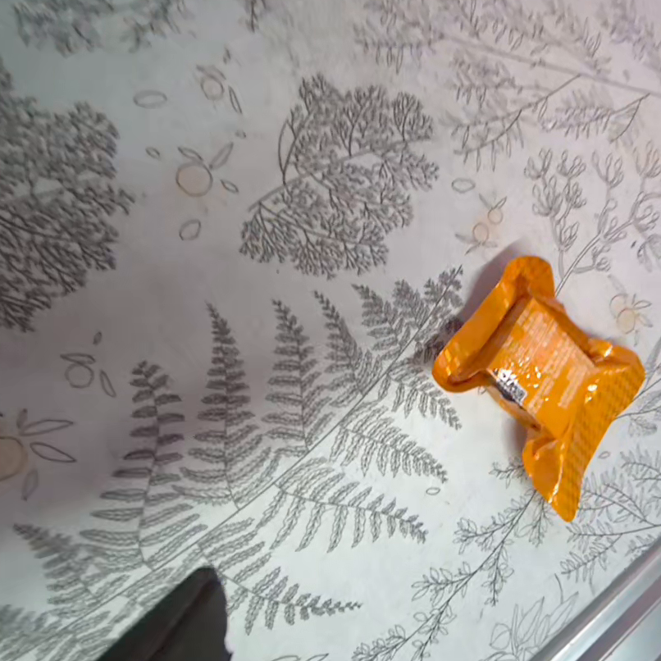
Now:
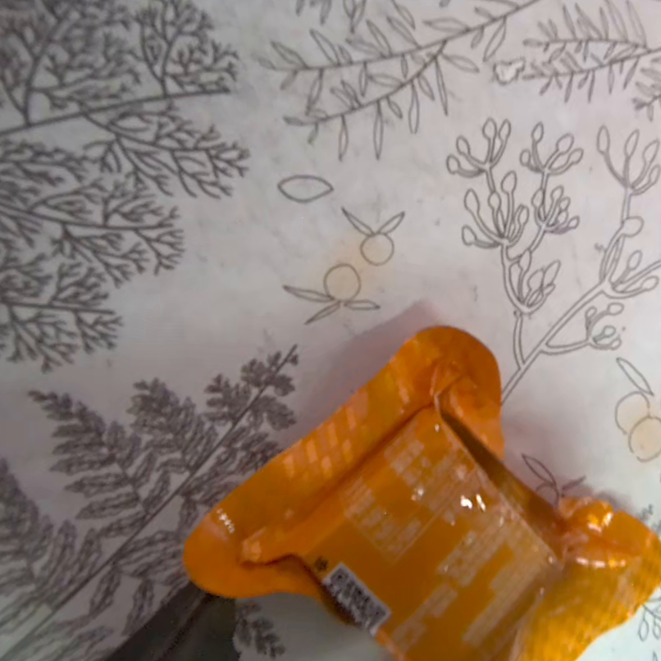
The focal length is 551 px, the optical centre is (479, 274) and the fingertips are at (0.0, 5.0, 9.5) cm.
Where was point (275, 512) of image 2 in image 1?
[459, 347]
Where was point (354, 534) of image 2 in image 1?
[507, 356]
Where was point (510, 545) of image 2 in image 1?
[573, 359]
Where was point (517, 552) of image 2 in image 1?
[577, 362]
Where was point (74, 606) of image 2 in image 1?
[371, 394]
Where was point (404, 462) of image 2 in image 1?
[522, 321]
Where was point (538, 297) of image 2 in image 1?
[569, 241]
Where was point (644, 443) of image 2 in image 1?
[624, 323]
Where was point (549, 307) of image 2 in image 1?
[574, 247]
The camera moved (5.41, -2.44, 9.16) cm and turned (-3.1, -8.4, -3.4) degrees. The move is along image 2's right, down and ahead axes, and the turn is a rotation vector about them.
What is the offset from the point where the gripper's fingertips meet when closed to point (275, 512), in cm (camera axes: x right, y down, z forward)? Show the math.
Match in image 1: (459, 347)
Lens distortion: small
With the camera's turn undone = (459, 347) rotated by (3.1, 8.4, 3.4) degrees = (536, 318)
Disparity in x = 536 - 275 = 261 px
Pixels from centre = 536 - 479 = 57 px
Depth = (focal length · move right - pixels from centre · move ahead) / disparity = (551 · 5.41 - 57 · 9.16) / 261 = (2980.91 - 522.12) / 261 = 2458.79 / 261 = 9.4 cm
Right of the camera ≈ -3.5 cm
Down from the camera ≈ 3.8 cm
Offset = (right, down, depth) - fingertips = (-3.5, 3.8, 9.4) - (0.0, 5.0, 9.5) = (-3.5, -1.2, -0.1) cm
If I closed now, would that point be between the fingertips? maybe
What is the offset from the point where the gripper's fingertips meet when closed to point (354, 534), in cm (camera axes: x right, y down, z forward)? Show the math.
Match in image 1: (507, 356)
Lens distortion: small
With the camera's turn undone = (507, 356) rotated by (3.1, 8.4, 3.4) degrees = (585, 331)
Disparity in x = 585 - 354 = 231 px
Pixels from centre = 585 - 479 = 106 px
Depth = (focal length · move right - pixels from centre · move ahead) / disparity = (551 · 5.41 - 106 · 9.16) / 231 = (2980.91 - 970.96) / 231 = 2009.95 / 231 = 8.7 cm
Right of the camera ≈ -2.0 cm
Down from the camera ≈ 3.8 cm
Offset = (right, down, depth) - fingertips = (-2.0, 3.8, 8.7) - (0.0, 5.0, 9.5) = (-2.0, -1.2, -0.8) cm
If I closed now, would that point be between the fingertips? maybe
